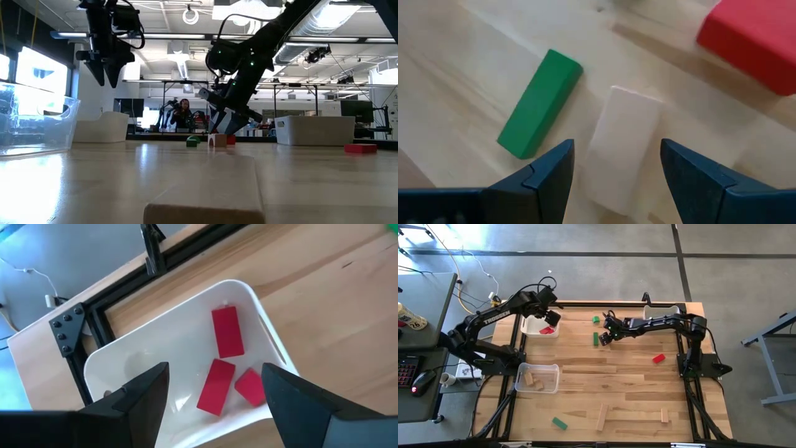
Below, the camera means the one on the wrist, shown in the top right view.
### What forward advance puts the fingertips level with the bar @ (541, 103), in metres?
0.035 m

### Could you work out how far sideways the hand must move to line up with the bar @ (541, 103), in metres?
left: 0.051 m

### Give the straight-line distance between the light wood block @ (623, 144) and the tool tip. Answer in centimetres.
0.5 cm

